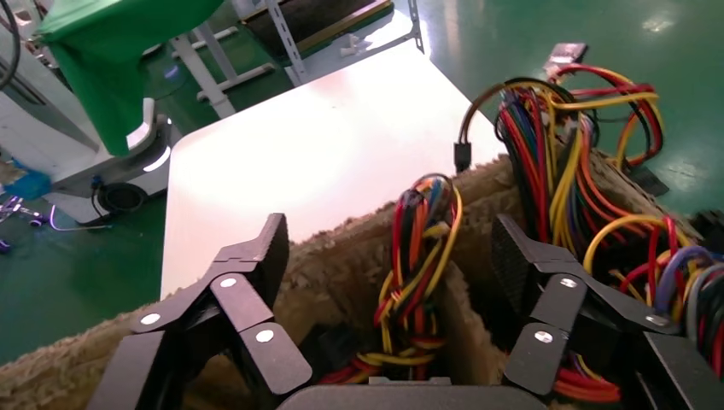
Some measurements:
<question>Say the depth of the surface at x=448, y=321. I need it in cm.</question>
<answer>18.3 cm</answer>
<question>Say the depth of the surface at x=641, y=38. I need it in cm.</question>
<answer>153.5 cm</answer>
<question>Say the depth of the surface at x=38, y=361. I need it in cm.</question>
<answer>19.0 cm</answer>
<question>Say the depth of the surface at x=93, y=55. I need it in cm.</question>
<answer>100.7 cm</answer>
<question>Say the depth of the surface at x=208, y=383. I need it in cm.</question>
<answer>23.3 cm</answer>
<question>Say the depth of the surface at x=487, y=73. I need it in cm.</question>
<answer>166.5 cm</answer>
